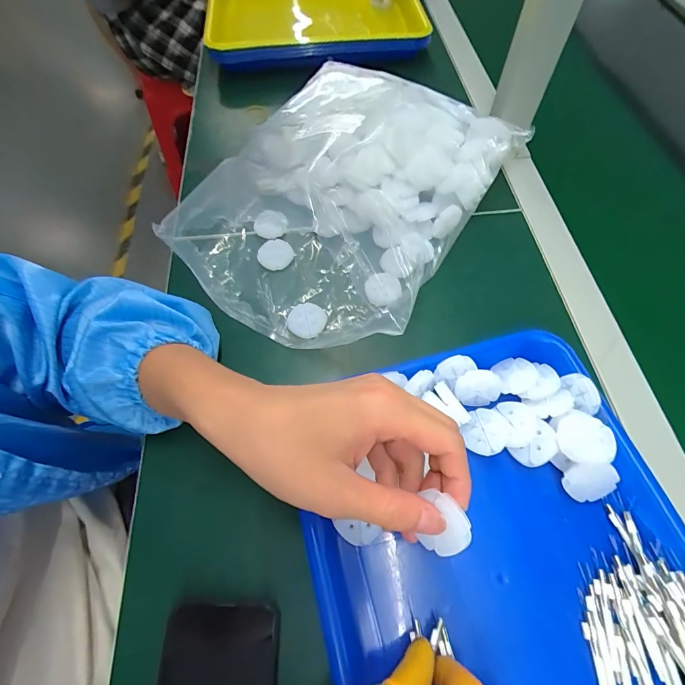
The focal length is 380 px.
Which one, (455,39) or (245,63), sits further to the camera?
(455,39)

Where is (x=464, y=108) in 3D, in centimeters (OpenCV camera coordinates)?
(14.3, -27.4, 44.3)

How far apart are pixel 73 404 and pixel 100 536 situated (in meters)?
0.148

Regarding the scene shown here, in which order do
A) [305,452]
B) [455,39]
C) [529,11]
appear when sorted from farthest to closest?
1. [455,39]
2. [529,11]
3. [305,452]

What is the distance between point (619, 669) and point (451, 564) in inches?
4.34

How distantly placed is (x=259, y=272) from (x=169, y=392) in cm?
18.8

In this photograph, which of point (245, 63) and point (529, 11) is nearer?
point (529, 11)

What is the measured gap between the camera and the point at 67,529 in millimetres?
353

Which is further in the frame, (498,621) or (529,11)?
(529,11)

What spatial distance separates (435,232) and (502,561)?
0.296 m

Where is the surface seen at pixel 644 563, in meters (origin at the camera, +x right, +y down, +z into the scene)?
(0.200, 0.146, 0.250)

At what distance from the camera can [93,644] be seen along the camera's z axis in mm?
317

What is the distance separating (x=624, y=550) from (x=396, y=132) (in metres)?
0.405

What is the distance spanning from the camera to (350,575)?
26.6 centimetres

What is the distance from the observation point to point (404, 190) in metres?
0.411

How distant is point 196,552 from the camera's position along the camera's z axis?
281mm

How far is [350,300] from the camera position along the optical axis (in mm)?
378

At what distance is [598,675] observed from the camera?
0.764ft

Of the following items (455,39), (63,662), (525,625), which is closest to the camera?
(525,625)

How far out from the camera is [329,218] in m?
0.421

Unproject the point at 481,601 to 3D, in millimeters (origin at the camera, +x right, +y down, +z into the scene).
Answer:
(94, 175, 256)

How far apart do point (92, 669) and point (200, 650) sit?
17.6 centimetres

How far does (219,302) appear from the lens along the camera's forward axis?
1.232ft
